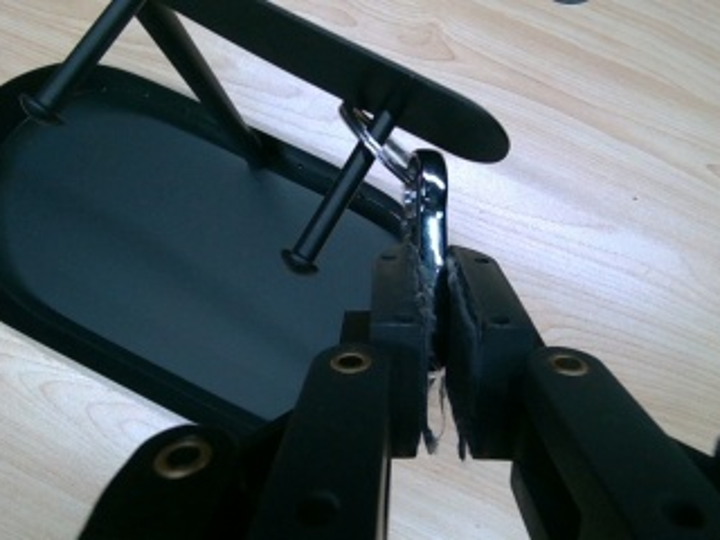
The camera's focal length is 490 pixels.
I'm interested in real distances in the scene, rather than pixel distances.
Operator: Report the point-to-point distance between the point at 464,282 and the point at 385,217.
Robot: 19.9 cm.
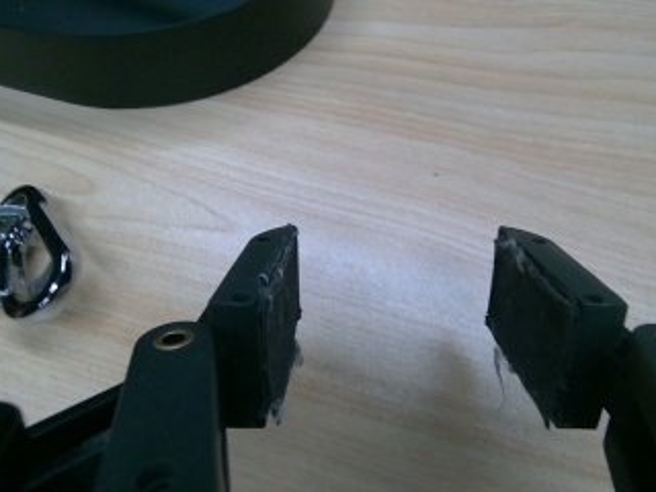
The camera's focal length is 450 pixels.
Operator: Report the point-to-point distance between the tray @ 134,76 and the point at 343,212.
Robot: 8.4 cm.
